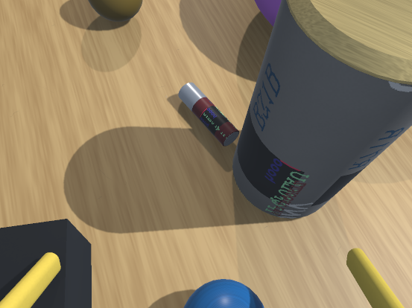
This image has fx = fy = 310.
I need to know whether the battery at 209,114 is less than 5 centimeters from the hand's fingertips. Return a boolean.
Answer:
False
